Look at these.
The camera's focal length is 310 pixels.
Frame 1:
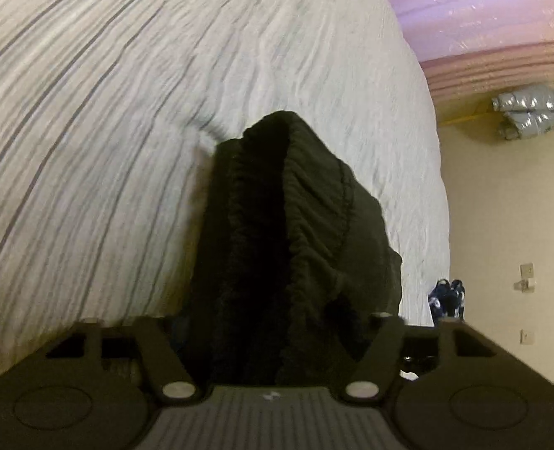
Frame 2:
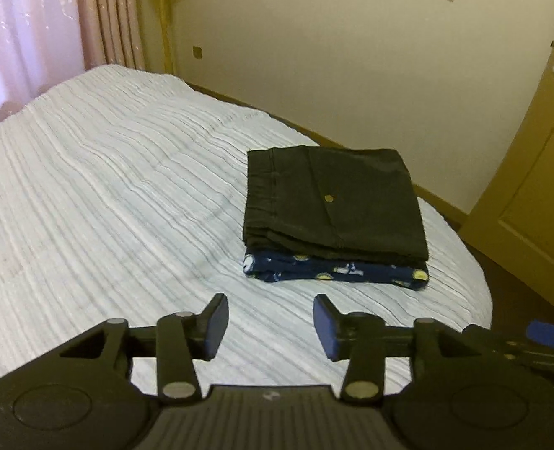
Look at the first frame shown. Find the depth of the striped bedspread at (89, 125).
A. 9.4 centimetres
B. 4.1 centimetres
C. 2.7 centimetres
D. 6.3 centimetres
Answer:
A.
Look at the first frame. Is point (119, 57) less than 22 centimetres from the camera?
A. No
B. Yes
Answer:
B.
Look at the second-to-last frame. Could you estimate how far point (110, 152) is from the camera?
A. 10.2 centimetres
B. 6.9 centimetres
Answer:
A.
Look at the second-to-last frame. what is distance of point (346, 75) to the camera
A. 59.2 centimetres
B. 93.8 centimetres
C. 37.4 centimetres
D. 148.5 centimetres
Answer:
C.
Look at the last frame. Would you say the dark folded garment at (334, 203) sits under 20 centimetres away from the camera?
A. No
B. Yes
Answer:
A.
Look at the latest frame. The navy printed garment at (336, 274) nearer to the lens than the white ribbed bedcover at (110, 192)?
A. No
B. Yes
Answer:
B.
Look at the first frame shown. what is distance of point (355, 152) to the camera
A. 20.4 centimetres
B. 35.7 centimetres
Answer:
B.
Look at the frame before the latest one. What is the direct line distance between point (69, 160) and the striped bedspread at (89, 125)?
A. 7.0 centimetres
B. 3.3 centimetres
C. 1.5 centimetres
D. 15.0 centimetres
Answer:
C.
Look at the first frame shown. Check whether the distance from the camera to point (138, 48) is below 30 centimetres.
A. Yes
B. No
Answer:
A.
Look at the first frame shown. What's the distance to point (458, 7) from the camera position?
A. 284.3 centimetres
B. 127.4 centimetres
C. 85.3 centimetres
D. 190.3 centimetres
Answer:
B.
